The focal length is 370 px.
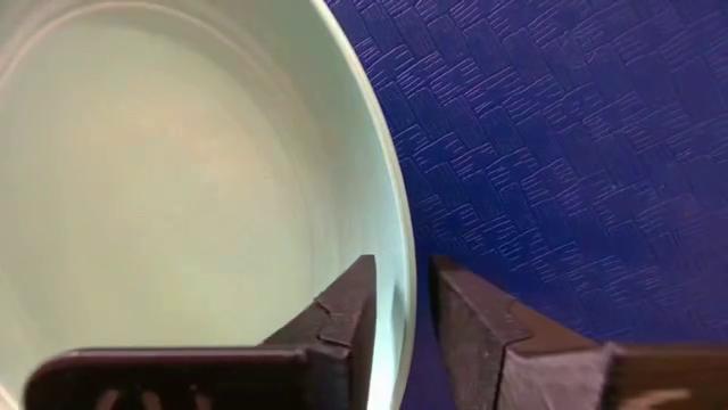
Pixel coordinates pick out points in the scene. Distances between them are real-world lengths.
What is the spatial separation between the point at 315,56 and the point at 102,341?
15.9 cm

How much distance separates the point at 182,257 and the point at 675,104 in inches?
7.06

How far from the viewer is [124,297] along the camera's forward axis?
161 millimetres

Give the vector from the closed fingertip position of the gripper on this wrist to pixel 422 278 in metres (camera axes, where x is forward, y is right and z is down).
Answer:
(0.023, 0.008, 0.007)

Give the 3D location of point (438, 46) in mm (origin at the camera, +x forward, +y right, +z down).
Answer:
(121, 22, -53)

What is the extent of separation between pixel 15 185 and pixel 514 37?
8.38 inches

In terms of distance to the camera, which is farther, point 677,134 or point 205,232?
point 205,232

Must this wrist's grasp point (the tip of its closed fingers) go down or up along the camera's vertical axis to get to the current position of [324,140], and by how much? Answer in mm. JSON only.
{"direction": "up", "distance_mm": 41}

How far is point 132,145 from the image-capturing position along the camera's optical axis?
0.15 m

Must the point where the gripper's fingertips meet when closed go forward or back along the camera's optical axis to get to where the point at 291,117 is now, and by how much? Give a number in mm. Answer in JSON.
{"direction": "forward", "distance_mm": 20}

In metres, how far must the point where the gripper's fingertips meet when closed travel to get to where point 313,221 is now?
0.04

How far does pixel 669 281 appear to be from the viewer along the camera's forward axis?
0.11m

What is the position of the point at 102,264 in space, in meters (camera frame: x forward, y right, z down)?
(0.161, -0.118, 0.026)

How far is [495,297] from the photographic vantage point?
76 mm

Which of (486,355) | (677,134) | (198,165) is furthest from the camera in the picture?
(198,165)

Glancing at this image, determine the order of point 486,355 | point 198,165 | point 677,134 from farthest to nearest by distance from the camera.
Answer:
point 198,165 → point 677,134 → point 486,355

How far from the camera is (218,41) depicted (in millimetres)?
130

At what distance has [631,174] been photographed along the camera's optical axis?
0.368ft

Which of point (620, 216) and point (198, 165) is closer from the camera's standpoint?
point (620, 216)

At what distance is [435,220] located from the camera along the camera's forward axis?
0.423 ft

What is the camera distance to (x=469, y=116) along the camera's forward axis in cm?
12.1

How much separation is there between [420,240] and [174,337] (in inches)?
4.48

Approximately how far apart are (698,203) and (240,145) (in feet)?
0.49

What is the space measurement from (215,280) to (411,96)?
10.4cm

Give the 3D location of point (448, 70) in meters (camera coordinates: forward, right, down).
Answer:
(0.121, 0.026, -0.045)

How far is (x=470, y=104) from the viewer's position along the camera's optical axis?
12.1 cm
